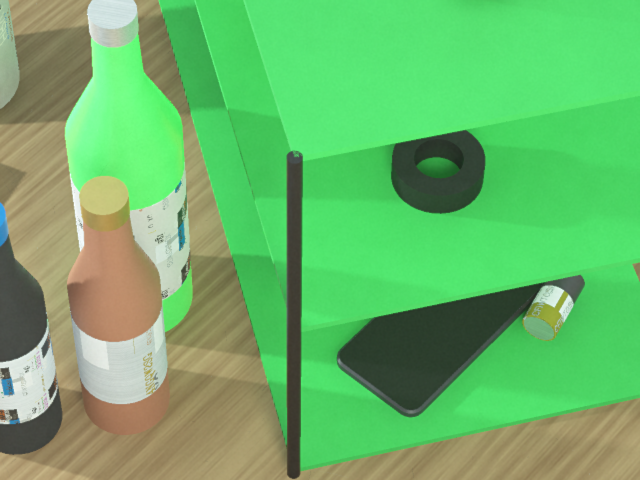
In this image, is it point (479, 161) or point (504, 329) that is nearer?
point (479, 161)

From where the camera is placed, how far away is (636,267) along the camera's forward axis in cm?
158.1

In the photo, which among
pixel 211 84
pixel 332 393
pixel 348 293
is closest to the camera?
pixel 348 293

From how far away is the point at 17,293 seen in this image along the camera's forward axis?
1360 millimetres

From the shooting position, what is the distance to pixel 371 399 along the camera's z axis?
1.506 m

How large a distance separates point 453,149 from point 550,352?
0.662 ft

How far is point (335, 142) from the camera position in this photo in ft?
3.954

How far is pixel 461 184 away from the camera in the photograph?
1.379m

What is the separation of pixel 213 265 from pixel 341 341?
0.115 metres

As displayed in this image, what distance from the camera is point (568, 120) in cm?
143.6

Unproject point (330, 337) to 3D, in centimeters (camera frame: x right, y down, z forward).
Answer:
(0.7, 6.9, 153.6)

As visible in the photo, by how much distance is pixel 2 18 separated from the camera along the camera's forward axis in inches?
62.75

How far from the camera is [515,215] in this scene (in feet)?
4.557

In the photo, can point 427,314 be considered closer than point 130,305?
No

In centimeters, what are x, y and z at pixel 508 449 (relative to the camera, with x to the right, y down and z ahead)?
(12.9, 14.3, 148.9)

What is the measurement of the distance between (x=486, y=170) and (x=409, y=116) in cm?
20.3
